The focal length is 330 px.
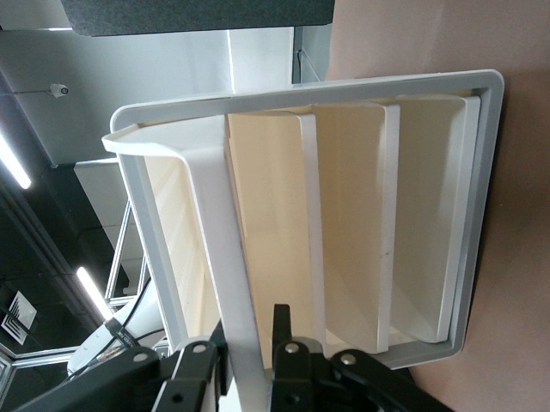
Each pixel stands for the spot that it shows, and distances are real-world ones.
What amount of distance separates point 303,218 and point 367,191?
6.9 centimetres

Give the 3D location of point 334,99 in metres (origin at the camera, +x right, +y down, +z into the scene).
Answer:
(0.041, -0.079, 0.239)

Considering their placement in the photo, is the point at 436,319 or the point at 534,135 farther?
the point at 436,319

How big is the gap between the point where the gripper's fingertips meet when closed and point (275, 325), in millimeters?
31

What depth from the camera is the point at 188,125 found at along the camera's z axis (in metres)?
0.187

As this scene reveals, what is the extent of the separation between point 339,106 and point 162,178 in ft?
0.522

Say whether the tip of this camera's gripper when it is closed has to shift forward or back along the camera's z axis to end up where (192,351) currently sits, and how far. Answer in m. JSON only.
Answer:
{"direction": "back", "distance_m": 0.047}

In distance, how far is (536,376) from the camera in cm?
26.3

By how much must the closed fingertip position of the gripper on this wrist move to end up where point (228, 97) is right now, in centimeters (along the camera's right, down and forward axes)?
(-2.4, -14.1, 6.7)

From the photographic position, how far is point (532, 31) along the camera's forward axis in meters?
0.234

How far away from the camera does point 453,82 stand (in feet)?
0.811

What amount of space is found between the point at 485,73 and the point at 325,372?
0.250 metres

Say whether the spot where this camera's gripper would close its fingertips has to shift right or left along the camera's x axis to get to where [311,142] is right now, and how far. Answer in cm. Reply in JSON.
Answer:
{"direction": "right", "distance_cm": 3.6}

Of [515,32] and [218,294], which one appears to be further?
[515,32]

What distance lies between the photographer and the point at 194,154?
0.107m

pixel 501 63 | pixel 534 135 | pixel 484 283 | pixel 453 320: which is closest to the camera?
pixel 534 135

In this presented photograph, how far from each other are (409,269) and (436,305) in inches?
1.90

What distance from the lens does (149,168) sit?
25.2 cm

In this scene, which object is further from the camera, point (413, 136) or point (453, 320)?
point (453, 320)

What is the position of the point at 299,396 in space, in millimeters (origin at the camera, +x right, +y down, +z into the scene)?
(6, 49, 86)

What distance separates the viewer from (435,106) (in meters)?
0.286

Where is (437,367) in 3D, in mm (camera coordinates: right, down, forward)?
(195, 193, 402)

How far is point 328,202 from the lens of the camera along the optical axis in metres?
0.342

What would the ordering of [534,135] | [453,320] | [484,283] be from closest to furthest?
[534,135], [484,283], [453,320]

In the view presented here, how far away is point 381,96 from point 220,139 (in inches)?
6.64

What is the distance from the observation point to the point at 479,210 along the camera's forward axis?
293mm

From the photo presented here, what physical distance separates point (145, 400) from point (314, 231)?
19.4cm
